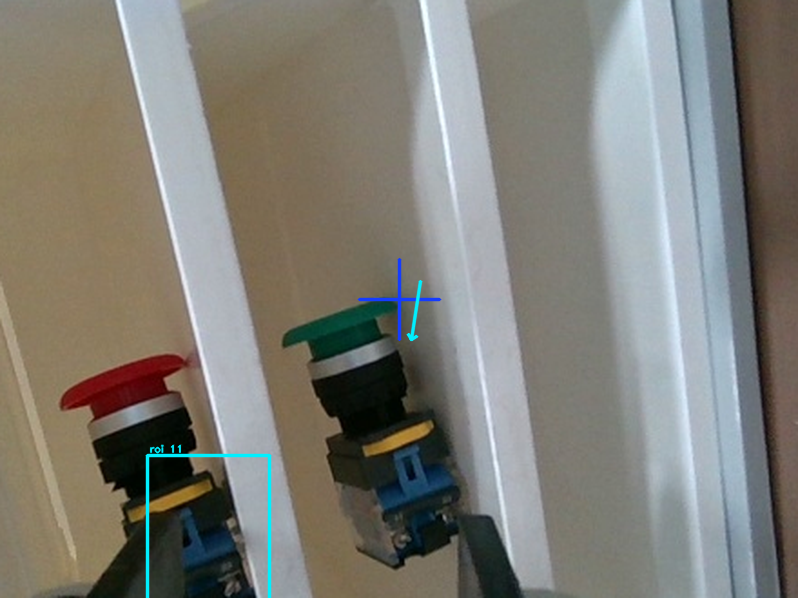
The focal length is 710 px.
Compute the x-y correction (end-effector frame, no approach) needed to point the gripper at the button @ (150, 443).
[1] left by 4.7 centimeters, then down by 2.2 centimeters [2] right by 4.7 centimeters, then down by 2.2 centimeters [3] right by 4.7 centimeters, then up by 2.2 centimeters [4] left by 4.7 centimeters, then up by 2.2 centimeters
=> 4
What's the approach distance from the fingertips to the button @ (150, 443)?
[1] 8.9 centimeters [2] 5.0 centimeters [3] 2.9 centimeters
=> 3
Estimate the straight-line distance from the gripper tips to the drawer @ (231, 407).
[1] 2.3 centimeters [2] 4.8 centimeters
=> 2
